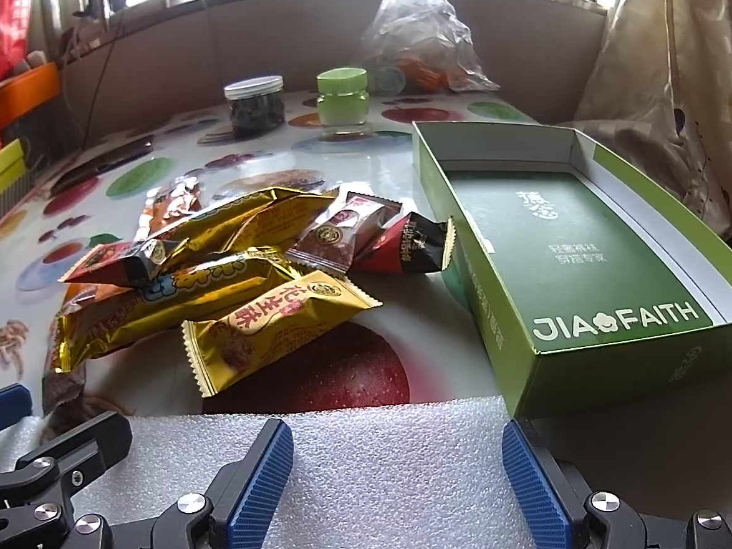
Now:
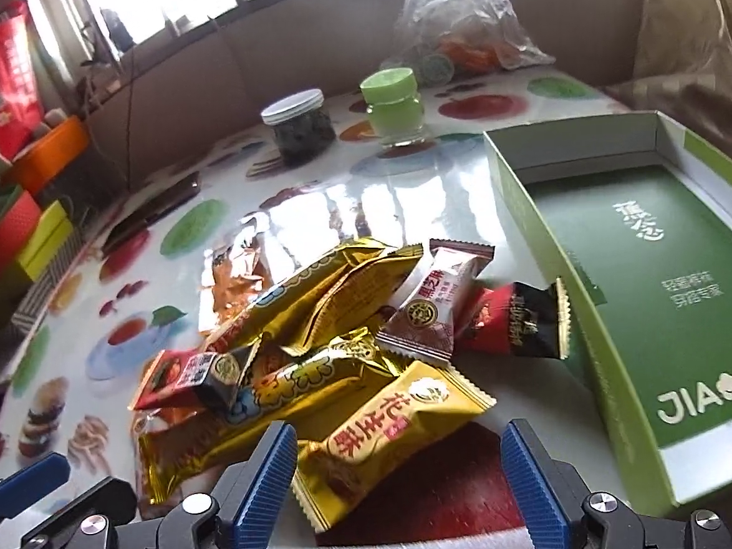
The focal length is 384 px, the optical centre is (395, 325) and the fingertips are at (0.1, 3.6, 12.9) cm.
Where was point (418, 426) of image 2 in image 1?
[310, 310]
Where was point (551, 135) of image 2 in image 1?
[474, 134]
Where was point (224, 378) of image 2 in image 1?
[151, 257]
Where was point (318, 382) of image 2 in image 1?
[230, 275]
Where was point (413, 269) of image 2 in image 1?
[328, 207]
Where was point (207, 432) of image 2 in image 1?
[124, 306]
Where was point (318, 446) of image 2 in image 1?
[219, 320]
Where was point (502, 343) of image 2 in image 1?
[394, 262]
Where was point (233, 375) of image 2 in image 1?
[159, 257]
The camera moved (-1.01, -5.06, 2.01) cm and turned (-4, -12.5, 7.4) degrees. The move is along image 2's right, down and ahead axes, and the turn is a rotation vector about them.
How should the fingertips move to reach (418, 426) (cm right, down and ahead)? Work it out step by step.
Match in image 1: (310, 310)
Lens distortion: small
Corrected for the turn = (310, 310) rotated by (4, 12.5, -7.4) degrees = (392, 289)
Parallax in y = 289 - 426 = -137 px
Pixels from centre = 289 - 325 = -36 px
Depth = (focal length * move down - pixels from centre * move ahead) / parallax = (384 * (-5.06) - (-36) * 2.01) / (-137) = (-1943.04 - (-72.36)) / (-137) = -1870.68 / (-137) = 13.7 cm
Right of the camera = (x - centre x) * depth / focal length = (418 - 395) * 13.7 / 384 = 0.8 cm
Down from the camera = (y - centre y) * depth / focal length = (426 - 325) * 13.7 / 384 = 3.6 cm
Offset = (right, down, depth) - fingertips = (0.8, 3.6, 13.7) - (0.1, 3.6, 12.9) = (0.7, 0.0, 0.8) cm
Would closing now pinch that exact spot? maybe
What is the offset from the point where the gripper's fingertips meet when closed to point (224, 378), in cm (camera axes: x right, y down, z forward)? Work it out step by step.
Match in image 1: (151, 257)
Lens distortion: too large to triangulate
Estimated depth ≈ 14.2 cm
Right of the camera ≈ -6.8 cm
Down from the camera ≈ 2.1 cm
Offset = (right, down, depth) - fingertips = (-6.8, 2.1, 14.2) - (0.1, 3.6, 12.9) = (-6.9, -1.5, 1.3) cm
Would closing now pinch that exact spot? no
